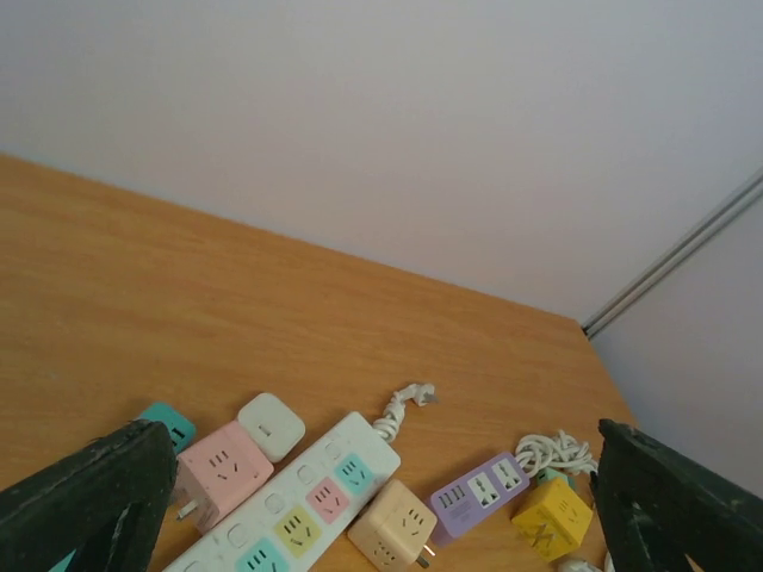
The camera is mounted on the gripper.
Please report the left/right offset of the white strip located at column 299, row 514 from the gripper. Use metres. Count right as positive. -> -0.074
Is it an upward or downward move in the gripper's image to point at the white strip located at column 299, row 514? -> down
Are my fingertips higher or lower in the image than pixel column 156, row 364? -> lower
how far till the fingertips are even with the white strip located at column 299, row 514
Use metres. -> 0.213
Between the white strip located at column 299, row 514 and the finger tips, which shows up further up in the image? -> the finger tips
